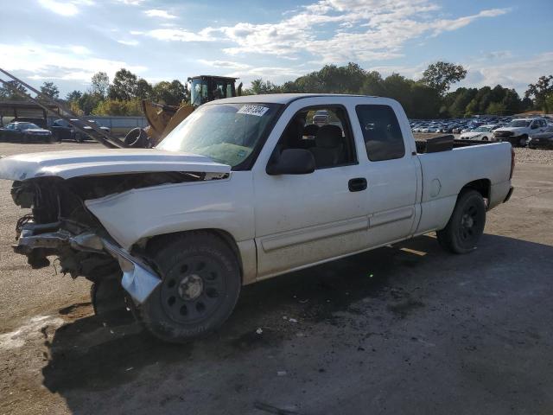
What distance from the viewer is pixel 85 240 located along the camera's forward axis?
3.13 metres

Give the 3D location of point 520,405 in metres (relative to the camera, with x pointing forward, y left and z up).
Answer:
(2.74, -1.50, -1.22)

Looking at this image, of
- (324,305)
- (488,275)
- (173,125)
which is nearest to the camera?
(324,305)

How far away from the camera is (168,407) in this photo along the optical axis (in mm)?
2717

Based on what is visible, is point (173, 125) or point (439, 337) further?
point (173, 125)

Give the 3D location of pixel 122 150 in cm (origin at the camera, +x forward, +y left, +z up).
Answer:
(381, 132, 49)

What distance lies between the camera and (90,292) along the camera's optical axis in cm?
429

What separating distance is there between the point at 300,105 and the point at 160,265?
1903 mm

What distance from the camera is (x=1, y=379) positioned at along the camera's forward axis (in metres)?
2.99

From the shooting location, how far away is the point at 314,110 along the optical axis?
4270mm

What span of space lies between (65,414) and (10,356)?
0.97m

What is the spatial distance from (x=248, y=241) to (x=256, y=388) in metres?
1.16

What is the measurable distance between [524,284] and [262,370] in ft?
10.6

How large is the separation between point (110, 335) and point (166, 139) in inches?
80.0

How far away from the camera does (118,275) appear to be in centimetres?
361

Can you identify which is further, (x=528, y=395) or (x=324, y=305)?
(x=324, y=305)

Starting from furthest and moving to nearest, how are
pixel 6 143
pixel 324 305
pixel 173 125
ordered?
pixel 6 143 → pixel 173 125 → pixel 324 305

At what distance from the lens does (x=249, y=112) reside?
13.4 ft

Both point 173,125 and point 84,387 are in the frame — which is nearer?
point 84,387

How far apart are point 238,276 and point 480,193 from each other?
3.97 meters

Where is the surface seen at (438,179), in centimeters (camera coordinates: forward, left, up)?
(507, -185, 32)

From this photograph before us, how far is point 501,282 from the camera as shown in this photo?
15.7 ft

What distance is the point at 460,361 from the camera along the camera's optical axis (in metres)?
3.23
